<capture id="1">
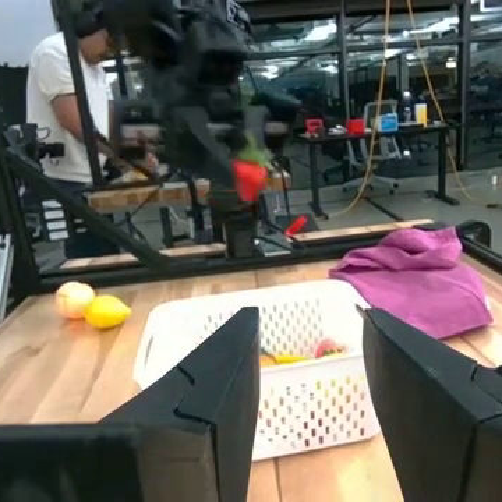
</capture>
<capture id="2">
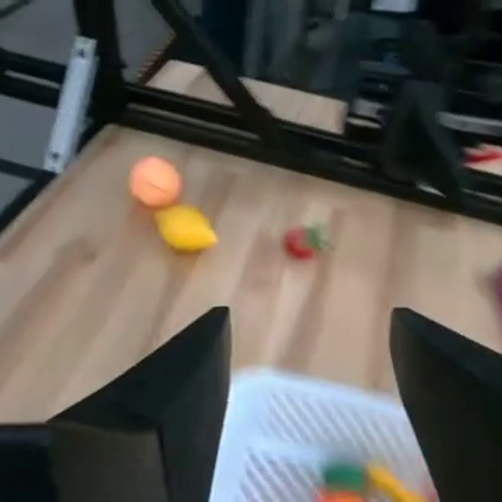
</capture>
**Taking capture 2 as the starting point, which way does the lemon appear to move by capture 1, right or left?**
left

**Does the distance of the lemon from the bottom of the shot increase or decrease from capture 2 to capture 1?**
decrease

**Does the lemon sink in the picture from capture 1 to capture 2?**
no

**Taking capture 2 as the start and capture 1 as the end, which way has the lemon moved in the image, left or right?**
left

